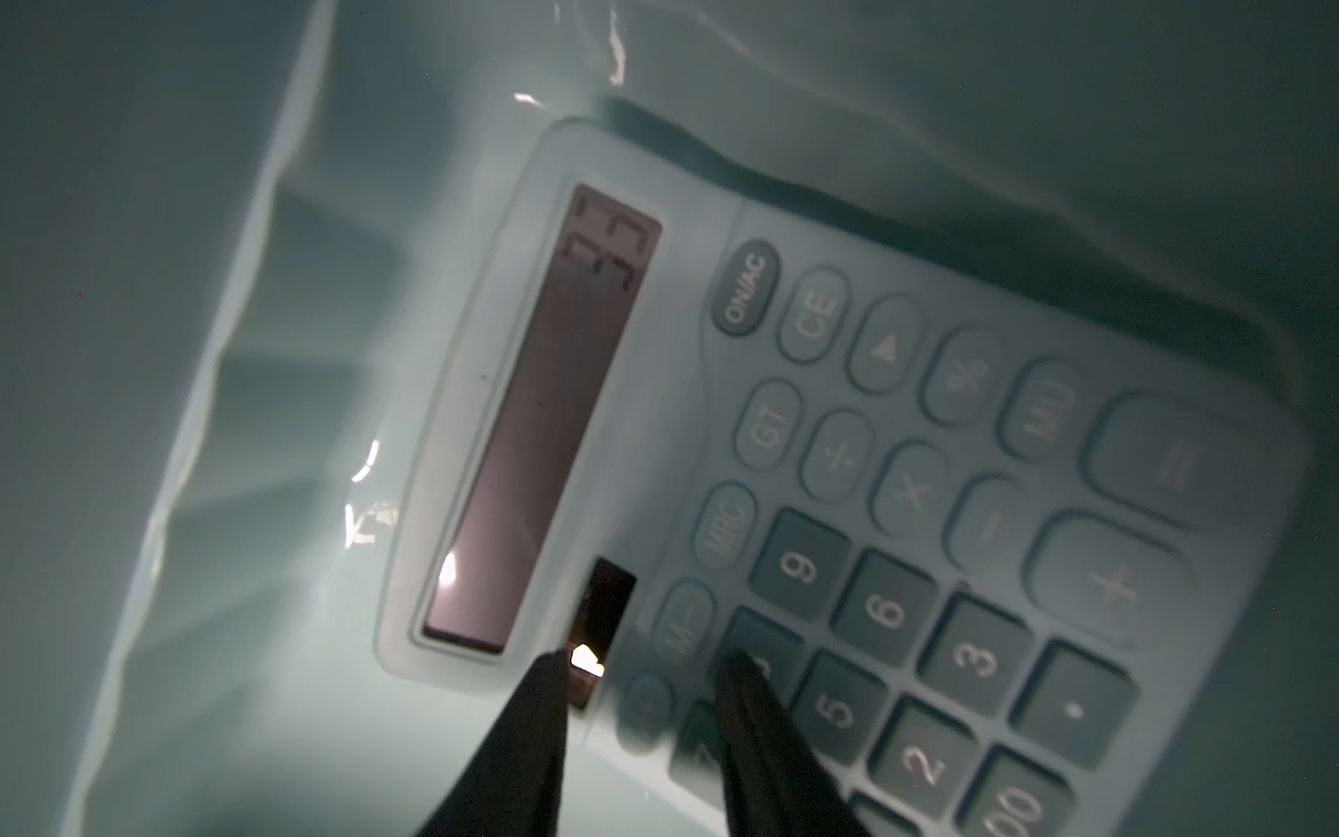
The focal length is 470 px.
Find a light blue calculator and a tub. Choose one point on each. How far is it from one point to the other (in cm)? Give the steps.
Light blue calculator: at (905, 449), depth ≈ 8.6 cm
Tub: at (180, 289), depth ≈ 7.2 cm
Gap across the image ≈ 12.1 cm
Depth gap = 8.6 − 7.2 = 1.4 cm
Straight-line distance = √(gap across the image² + depth gap²) = √(12.1² + 1.4²) = 12.2 cm
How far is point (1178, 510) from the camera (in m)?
0.076
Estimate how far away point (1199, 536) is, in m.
0.075
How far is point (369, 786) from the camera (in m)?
0.134
